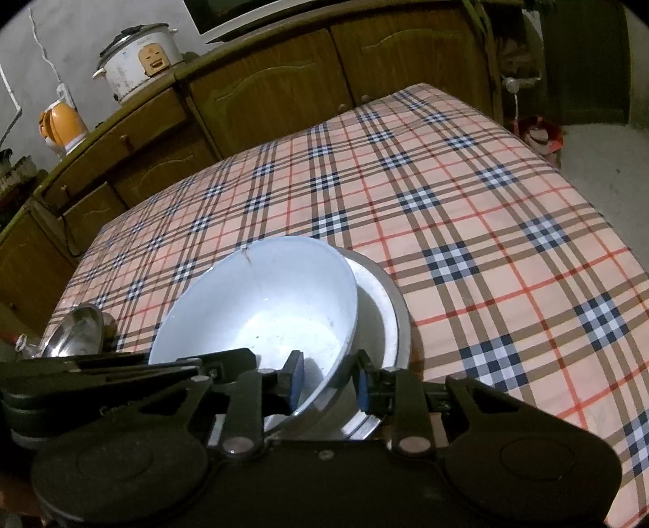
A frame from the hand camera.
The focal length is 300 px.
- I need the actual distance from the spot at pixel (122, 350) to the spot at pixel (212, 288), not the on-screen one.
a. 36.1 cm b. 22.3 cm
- b. 22.3 cm
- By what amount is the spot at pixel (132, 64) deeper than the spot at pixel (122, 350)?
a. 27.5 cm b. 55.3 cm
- a. 27.5 cm
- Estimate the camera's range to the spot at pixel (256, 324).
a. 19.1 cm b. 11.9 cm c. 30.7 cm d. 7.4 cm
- a. 19.1 cm
